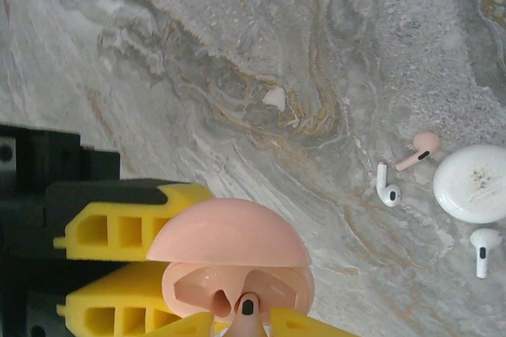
1. Which side should I shove the white round case @ (x=475, y=183) from, right or left, so it slides out of the frame across the more distant side edge?
Right
2. Suppose a camera move to centre the white round case @ (x=475, y=183) is too large. Which side of centre will the white round case @ (x=475, y=183) end up on, left or right?
Left
